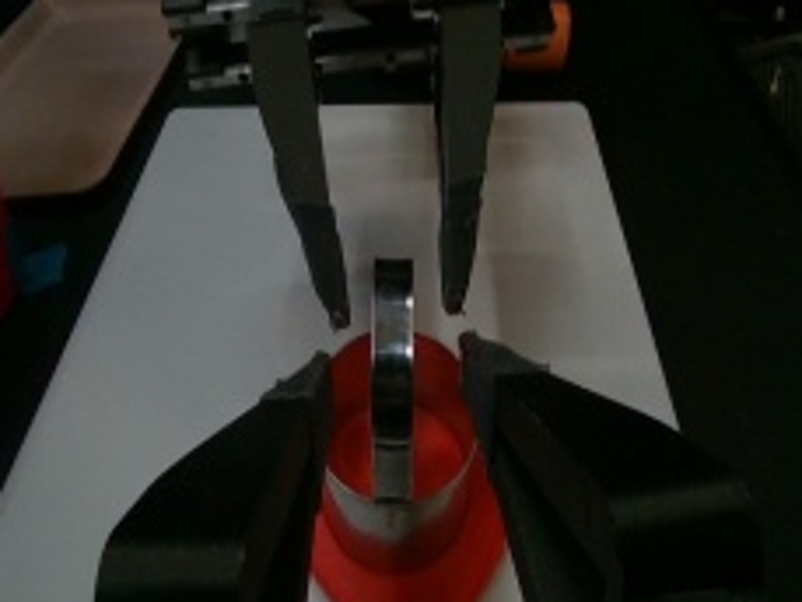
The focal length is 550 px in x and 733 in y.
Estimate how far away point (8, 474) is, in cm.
21.7
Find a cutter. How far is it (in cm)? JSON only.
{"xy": [393, 432], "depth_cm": 14.4}
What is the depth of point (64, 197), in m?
0.31
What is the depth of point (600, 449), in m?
0.09
